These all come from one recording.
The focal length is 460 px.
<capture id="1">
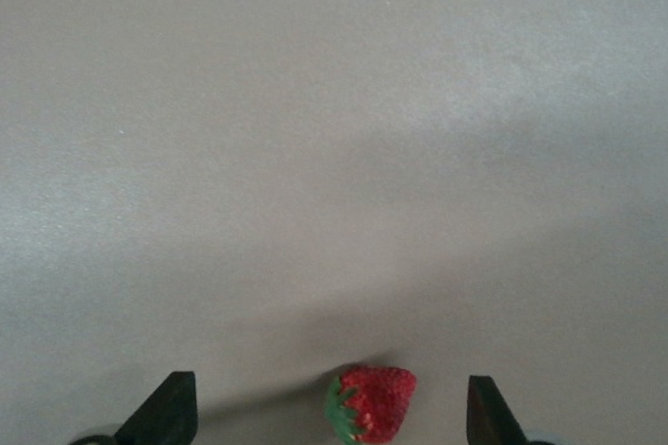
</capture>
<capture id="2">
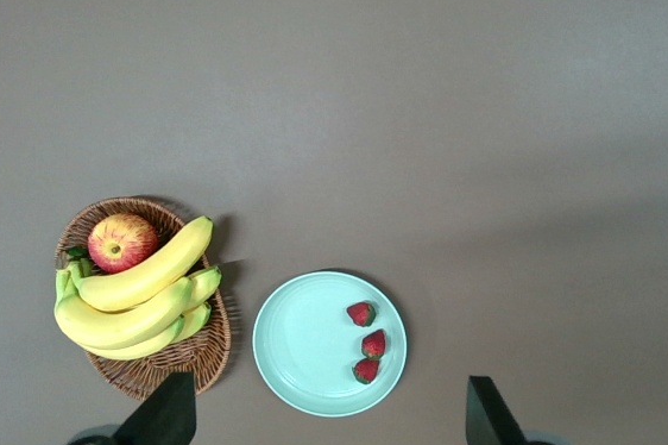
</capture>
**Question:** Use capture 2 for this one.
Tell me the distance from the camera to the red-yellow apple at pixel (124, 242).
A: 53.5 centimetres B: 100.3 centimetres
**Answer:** A

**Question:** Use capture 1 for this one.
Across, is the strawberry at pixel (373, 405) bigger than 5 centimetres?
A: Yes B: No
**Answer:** B

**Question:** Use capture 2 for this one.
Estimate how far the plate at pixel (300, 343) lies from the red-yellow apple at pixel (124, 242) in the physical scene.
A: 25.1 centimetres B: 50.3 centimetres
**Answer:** A

